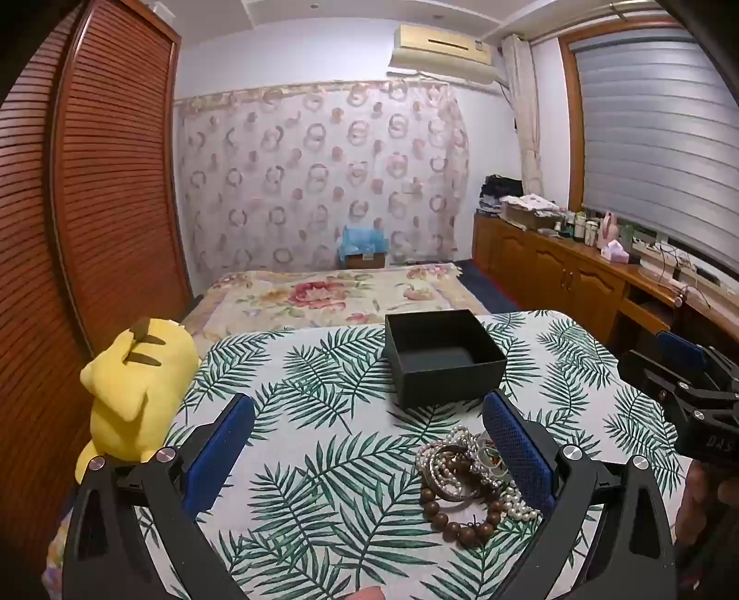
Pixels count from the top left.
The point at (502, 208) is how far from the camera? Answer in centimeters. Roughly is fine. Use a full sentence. From where the picture was taken, the point at (502, 208) is about 187 centimeters away.
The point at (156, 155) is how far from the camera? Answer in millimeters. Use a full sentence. The range from the camera to the point at (156, 155) is 800 millimeters.
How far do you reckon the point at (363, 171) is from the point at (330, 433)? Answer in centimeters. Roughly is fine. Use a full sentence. The point at (363, 171) and the point at (330, 433) sit about 206 centimeters from each other.
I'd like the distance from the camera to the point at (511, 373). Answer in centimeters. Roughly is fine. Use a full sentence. The depth of the point at (511, 373) is 36 centimeters.
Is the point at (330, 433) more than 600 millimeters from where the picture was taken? No
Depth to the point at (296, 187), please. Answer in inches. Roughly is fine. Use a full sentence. In this image, the depth of the point at (296, 187) is roughly 76 inches.
